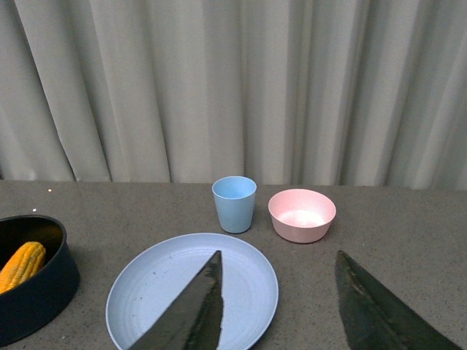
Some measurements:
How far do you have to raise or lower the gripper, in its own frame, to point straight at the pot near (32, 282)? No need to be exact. Shift 8 in down.
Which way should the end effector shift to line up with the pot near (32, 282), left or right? Pretty sure it's left.
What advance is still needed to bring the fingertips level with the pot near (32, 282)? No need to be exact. Approx. 7 in.
